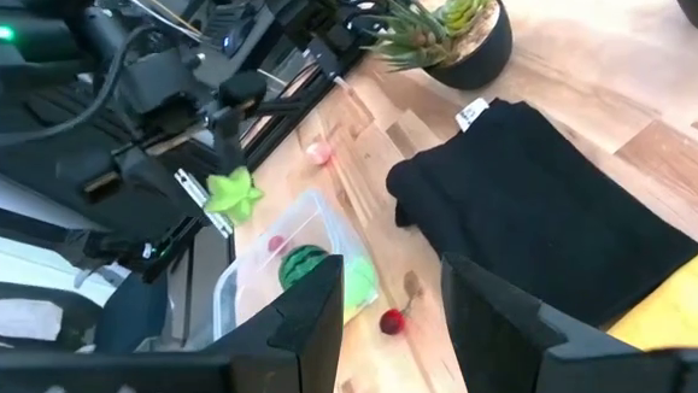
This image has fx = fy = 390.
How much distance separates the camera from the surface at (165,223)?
About 82.4cm

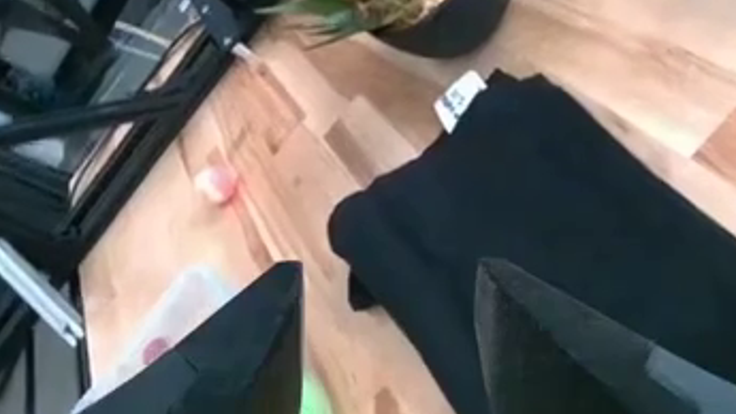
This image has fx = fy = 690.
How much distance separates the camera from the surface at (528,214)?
About 35.5cm

